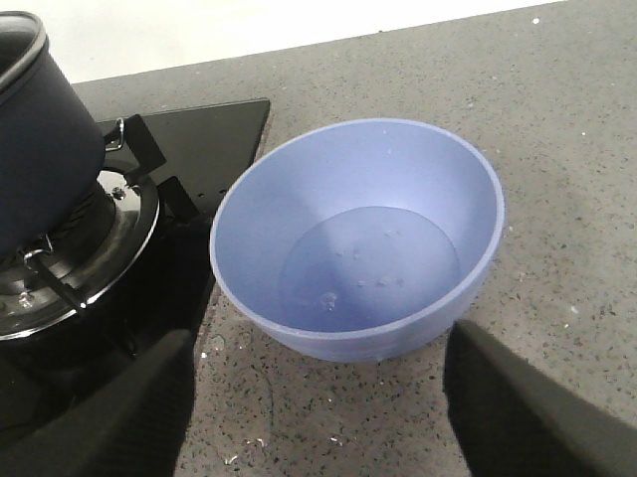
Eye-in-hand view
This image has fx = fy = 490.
How far off is the light blue bowl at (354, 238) from the hand's fingertips (cm)?
Answer: 19.8 centimetres.
